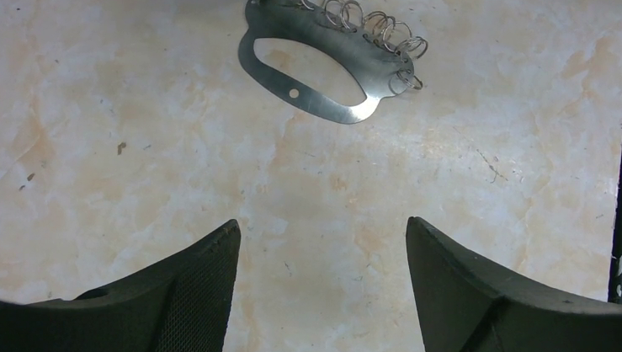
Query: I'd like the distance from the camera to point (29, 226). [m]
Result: about 0.285 meters
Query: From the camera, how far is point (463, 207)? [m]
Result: about 0.268 meters
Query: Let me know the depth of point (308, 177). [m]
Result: about 0.279 meters
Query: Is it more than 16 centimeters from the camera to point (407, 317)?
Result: yes
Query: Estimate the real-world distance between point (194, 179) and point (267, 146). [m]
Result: about 0.062 meters
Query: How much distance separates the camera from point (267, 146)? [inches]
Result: about 11.2 inches
